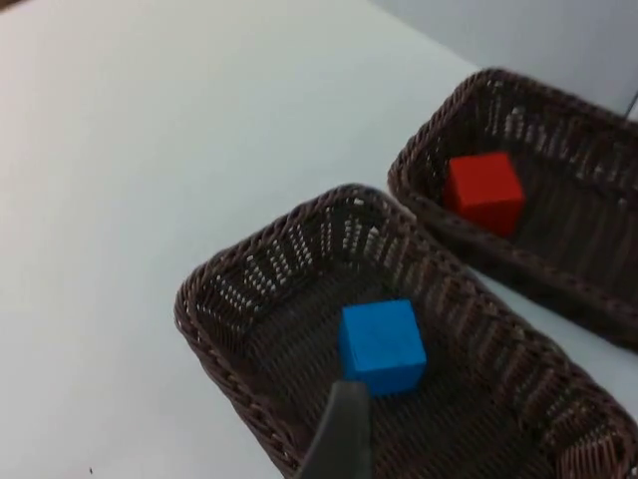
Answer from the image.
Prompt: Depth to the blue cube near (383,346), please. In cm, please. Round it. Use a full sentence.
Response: The distance between the lens and the blue cube near (383,346) is 41 cm.

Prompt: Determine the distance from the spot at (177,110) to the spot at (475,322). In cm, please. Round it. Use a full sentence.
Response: Measured point to point, the spot at (177,110) and the spot at (475,322) are 38 cm apart.

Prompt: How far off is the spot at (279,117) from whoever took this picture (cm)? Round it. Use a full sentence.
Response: In camera coordinates, the spot at (279,117) has a depth of 63 cm.

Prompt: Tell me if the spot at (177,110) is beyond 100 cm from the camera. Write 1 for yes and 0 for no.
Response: 0

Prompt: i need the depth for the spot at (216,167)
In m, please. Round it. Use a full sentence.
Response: Along the camera's viewing axis, the spot at (216,167) is 0.59 m out.

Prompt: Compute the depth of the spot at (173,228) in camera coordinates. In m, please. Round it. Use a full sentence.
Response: In this image, the depth of the spot at (173,228) is roughly 0.55 m.

